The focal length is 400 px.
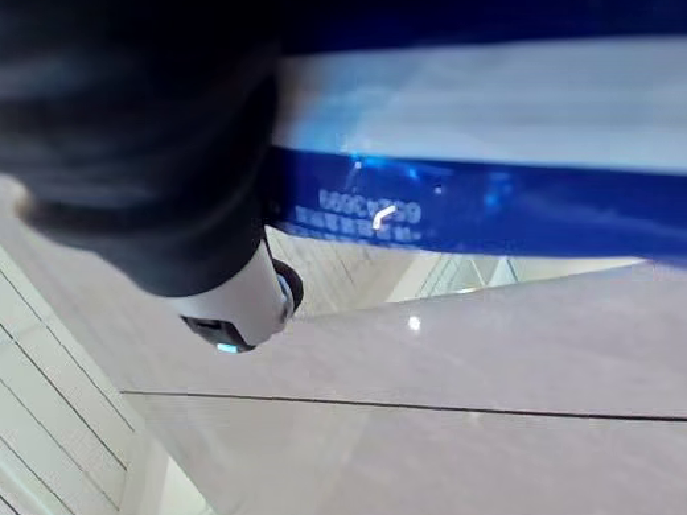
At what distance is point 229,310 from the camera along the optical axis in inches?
9.04

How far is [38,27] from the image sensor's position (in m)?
0.103

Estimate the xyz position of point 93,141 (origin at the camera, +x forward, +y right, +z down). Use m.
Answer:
(0.130, -0.085, -0.040)

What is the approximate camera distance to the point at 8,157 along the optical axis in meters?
0.133

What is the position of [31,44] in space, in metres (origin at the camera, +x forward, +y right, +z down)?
(0.105, -0.089, -0.061)

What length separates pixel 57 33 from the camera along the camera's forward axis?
0.349ft

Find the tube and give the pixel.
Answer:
[488, 186]

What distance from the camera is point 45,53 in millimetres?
109

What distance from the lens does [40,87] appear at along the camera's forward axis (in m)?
0.115

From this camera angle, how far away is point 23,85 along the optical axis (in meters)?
0.113

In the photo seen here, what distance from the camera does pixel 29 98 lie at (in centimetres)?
11.7
